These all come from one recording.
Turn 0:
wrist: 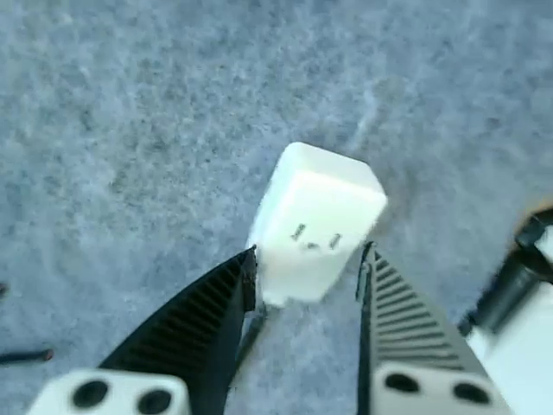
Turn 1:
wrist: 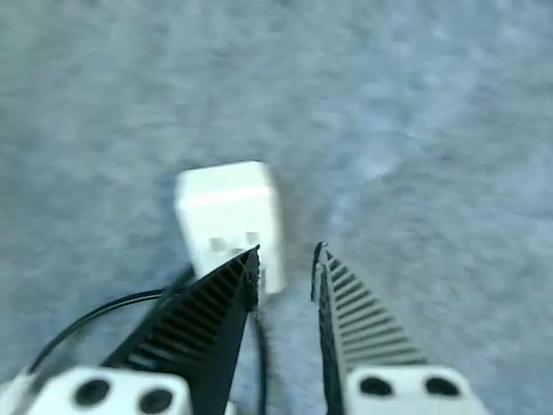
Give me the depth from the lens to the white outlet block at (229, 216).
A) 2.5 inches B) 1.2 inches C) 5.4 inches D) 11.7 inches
C
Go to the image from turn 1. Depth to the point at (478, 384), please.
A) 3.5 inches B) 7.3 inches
B
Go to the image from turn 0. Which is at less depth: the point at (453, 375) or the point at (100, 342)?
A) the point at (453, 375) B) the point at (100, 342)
A
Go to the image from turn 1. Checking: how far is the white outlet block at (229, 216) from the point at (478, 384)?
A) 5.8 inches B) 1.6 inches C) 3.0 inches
A
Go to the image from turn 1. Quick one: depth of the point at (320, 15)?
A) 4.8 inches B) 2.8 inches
A
